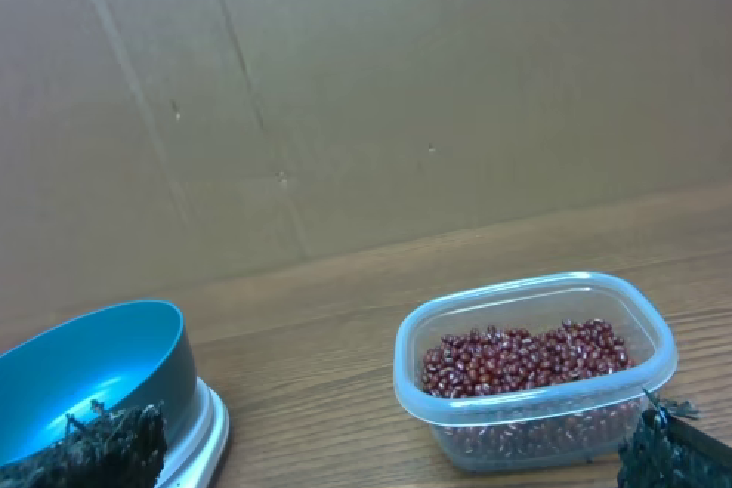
What direction, left or right, puts the gripper in line with the blue scoop near (114, 360)?
Answer:
left
find the forward offset of the blue scoop near (114, 360) from the fingertips along the approach axis
Give it in cm. Leave out the unit.
Answer:
24.8
